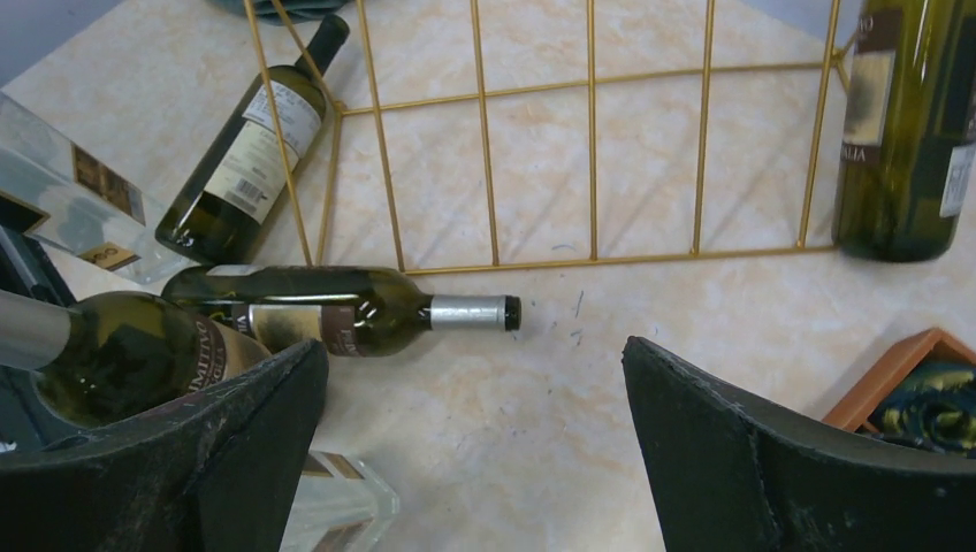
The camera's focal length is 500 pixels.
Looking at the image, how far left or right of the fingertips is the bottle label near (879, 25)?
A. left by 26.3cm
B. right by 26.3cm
B. right by 26.3cm
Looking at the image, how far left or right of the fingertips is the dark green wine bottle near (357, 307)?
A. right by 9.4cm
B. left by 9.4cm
B. left by 9.4cm
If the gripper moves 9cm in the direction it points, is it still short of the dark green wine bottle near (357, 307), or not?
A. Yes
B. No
A. Yes
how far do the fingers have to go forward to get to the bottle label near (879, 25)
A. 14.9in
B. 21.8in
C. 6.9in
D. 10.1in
D. 10.1in
